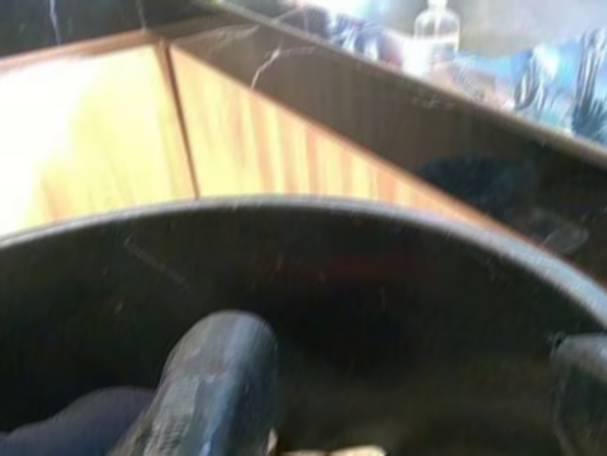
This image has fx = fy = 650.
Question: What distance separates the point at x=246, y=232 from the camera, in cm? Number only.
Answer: 26.8

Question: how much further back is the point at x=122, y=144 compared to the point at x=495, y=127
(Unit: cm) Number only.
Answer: 74.2

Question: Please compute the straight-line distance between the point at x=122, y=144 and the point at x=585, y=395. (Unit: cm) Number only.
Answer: 122.8

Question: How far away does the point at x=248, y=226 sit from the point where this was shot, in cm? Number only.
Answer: 26.7

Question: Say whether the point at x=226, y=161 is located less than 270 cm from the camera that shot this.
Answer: Yes.

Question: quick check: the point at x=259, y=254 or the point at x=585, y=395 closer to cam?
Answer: point at x=585, y=395

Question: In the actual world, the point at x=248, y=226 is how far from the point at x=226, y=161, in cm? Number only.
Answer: 85.7

